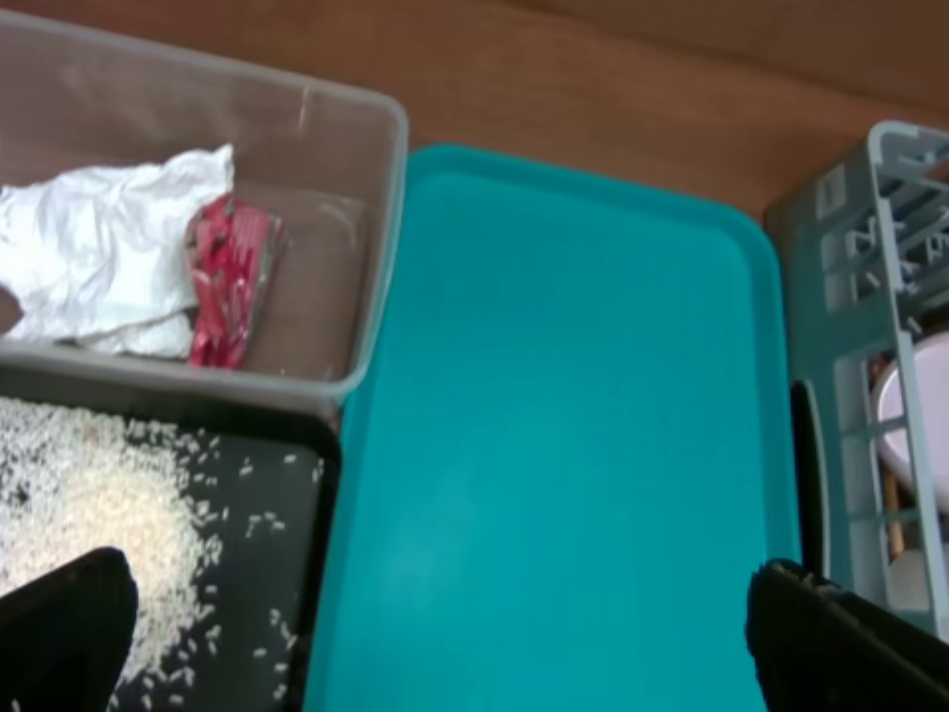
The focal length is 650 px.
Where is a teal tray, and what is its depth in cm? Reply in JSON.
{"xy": [582, 396], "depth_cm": 43.9}
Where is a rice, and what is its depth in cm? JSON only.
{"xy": [26, 534], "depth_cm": 34.8}
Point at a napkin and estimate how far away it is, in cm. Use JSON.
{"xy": [97, 250], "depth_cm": 37.2}
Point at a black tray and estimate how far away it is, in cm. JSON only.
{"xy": [273, 534], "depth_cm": 37.3}
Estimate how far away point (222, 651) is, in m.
0.349
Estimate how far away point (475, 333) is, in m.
0.440
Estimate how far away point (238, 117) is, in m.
0.397
